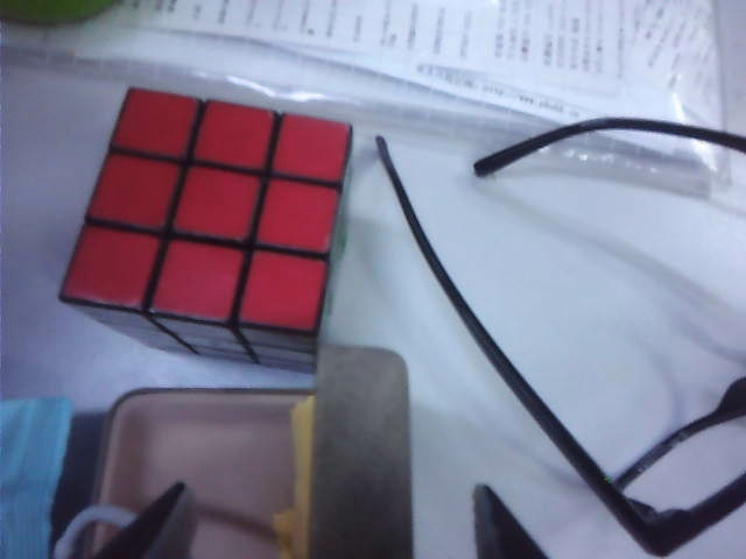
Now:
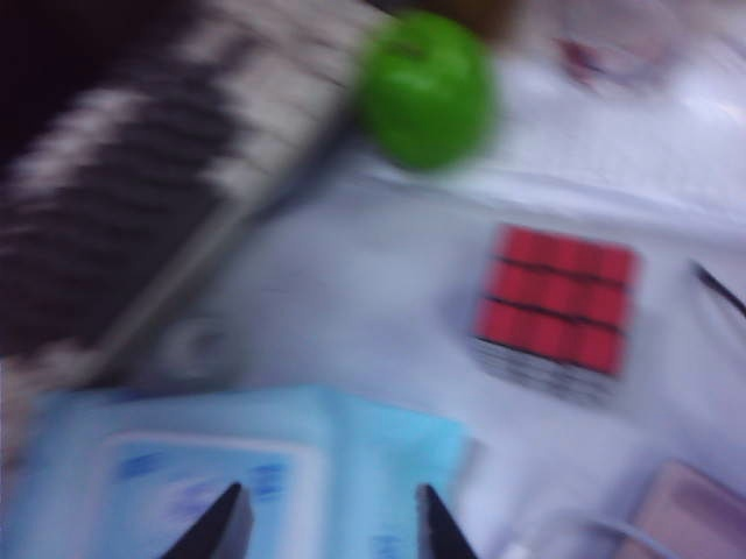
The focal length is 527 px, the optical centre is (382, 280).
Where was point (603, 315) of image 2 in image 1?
[296, 232]
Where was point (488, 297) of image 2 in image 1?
[88, 220]
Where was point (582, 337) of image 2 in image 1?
[263, 275]
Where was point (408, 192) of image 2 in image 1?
[5, 57]
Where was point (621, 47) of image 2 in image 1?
out of view
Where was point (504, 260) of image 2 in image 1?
[116, 147]
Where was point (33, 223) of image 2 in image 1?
out of view
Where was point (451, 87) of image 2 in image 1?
out of view
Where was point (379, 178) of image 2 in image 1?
out of view
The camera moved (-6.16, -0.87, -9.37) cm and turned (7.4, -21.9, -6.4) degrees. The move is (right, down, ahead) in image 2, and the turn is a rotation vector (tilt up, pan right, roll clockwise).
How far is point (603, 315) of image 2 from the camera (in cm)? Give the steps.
Same point in image 1: (296, 232)
Lens distortion: small
Corrected for the turn = (296, 232) rotated by (-7.4, 21.9, 6.4) degrees = (502, 303)
Disparity in x = 502 − 603 = -101 px
Pixels from centre = 502 − 382 = 120 px
Depth = (focal length × move right − pixels from centre × move ahead) / disparity = (527 × (-6.16) − 120 × (-9.37)) / (-101) = (-3246.32 − (-1124.4)) / (-101) = -2121.92 / (-101) = 21.0 cm
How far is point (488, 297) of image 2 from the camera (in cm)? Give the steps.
Same point in image 1: (88, 220)
Lens distortion: small
Corrected for the turn = (88, 220) rotated by (-7.4, 21.9, 6.4) degrees = (320, 274)
Disparity in x = 320 − 488 = -168 px
Pixels from centre = 320 − 382 = -62 px
Depth = (focal length × move right − pixels from centre × move ahead) / disparity = (527 × (-6.16) − (-62) × (-9.37)) / (-168) = (-3246.32 − 580.94) / (-168) = -3827.26 / (-168) = 22.8 cm
